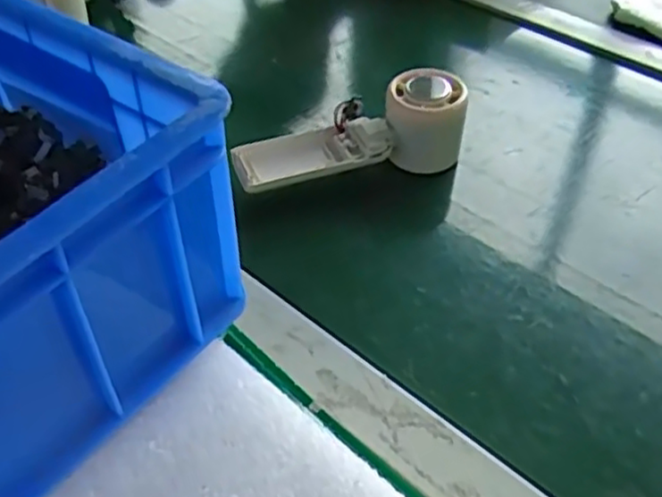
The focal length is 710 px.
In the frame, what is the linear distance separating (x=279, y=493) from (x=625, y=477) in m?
0.171

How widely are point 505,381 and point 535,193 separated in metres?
0.162

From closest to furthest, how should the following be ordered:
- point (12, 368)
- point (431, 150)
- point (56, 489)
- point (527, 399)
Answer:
point (12, 368) → point (56, 489) → point (527, 399) → point (431, 150)

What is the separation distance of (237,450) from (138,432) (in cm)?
4.8

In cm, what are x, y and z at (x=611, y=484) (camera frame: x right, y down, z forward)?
(13.5, 11.3, 33.9)

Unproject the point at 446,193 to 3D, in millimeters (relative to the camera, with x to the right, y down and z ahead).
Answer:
(84, -40, 515)

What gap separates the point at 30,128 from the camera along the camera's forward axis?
36.2 centimetres

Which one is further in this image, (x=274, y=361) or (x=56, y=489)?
(x=274, y=361)

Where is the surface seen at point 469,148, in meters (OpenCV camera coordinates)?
(0.101, -0.073, 0.516)

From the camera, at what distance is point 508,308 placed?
0.417 m

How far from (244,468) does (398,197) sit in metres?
0.272

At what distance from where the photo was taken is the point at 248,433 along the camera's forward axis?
1.025 ft

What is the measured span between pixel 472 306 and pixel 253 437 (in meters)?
0.170

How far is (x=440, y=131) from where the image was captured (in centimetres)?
48.9

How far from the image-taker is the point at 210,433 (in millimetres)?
315

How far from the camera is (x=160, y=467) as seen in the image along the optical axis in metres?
0.307

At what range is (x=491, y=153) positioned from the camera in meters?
0.521

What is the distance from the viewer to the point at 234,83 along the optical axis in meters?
1.378

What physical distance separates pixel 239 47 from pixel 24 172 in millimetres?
992

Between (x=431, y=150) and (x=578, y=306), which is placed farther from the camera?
(x=431, y=150)

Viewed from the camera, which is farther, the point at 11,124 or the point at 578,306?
the point at 578,306

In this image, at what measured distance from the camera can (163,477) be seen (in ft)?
0.995

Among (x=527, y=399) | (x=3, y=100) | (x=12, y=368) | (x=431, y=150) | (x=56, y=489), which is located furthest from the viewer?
(x=431, y=150)
